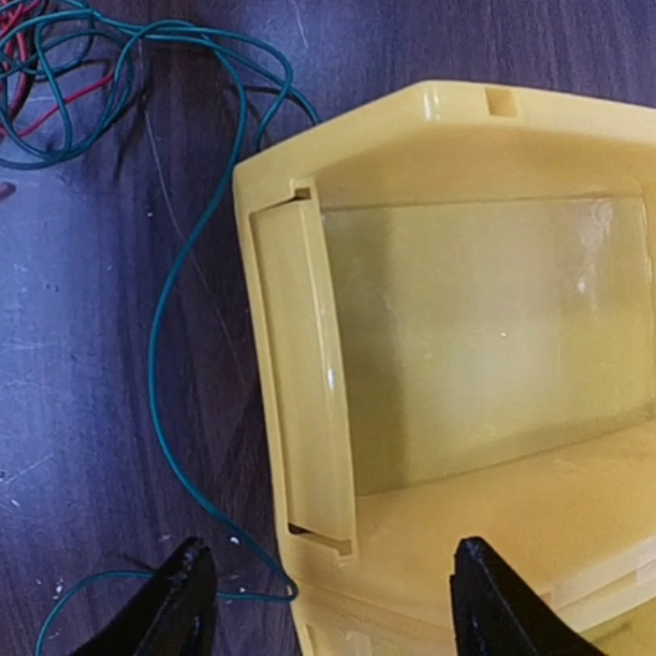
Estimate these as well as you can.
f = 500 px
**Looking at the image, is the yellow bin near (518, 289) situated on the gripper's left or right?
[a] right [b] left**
a

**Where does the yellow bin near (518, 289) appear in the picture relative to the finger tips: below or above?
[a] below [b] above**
b

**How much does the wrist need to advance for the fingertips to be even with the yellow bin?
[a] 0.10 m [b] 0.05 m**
a

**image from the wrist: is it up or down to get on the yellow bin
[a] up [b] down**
a

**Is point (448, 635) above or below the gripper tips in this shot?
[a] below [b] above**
a

